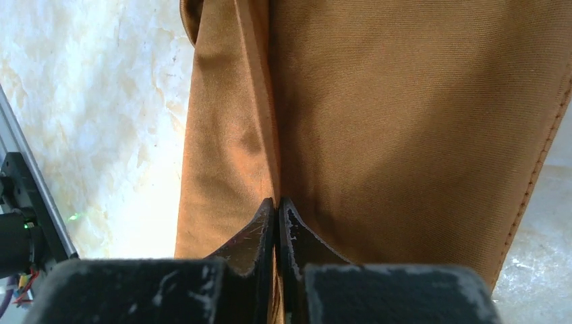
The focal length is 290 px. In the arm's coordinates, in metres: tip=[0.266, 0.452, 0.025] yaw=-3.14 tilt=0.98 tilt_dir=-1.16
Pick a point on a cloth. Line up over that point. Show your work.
Cloth: pixel (378, 107)
Spot straight below the gripper: (281, 203)
Error right in the picture ≈ 0.050 m
Error up in the picture ≈ 0.045 m
Picture right, in the arm's axes = (cos(yaw), sin(yaw)) = (cos(-3.14), sin(-3.14)) = (-1.000, -0.002)
Picture up, in the arm's axes = (-sin(yaw), cos(yaw)) = (0.002, -1.000)
Move = error right · picture right + error up · picture up = 0.050 · (-1.000, -0.002) + 0.045 · (0.002, -1.000) = (-0.050, -0.045) m
Goal = tip + move = (0.266, 0.452) + (-0.050, -0.045) = (0.216, 0.407) m
Distance to move = √((-0.050)² + (-0.045)²) = 0.067 m
Lined up before moving (within 0.02 m)? 0.067 ≥ 0.02, so no
